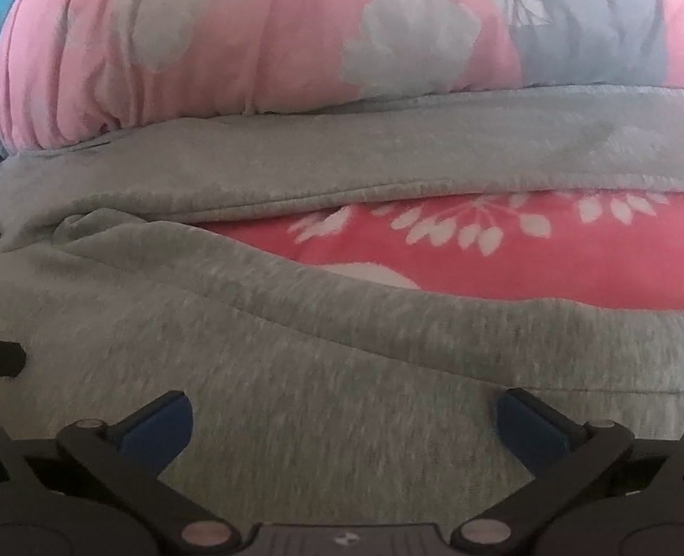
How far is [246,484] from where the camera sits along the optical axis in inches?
5.51

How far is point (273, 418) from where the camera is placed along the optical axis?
15.5 centimetres

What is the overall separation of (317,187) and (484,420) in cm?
16.3

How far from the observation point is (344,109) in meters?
0.38

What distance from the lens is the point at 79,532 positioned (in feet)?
0.17

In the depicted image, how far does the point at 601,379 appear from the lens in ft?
0.45

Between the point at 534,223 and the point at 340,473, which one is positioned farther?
the point at 534,223

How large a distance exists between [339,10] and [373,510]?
33.3cm

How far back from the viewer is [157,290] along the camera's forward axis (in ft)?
0.69

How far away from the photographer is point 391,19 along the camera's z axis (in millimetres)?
321

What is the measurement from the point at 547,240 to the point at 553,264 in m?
0.02

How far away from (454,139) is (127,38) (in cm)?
29.0

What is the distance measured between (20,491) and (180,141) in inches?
13.62

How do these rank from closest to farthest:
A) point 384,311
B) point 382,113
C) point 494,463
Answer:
point 494,463, point 384,311, point 382,113

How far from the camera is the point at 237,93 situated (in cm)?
38.1

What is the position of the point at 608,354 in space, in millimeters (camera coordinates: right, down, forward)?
(90, 26, 142)

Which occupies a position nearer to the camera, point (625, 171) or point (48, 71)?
point (625, 171)

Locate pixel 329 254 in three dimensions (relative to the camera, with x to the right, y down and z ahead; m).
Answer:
(-0.006, -0.011, 0.223)

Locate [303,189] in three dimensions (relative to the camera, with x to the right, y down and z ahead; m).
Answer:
(-0.021, -0.048, 0.259)

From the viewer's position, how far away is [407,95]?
36.8 cm

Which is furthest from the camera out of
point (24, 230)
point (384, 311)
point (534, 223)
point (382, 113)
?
point (382, 113)

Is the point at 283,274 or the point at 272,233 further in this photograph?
the point at 272,233

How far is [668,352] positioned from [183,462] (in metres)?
0.17
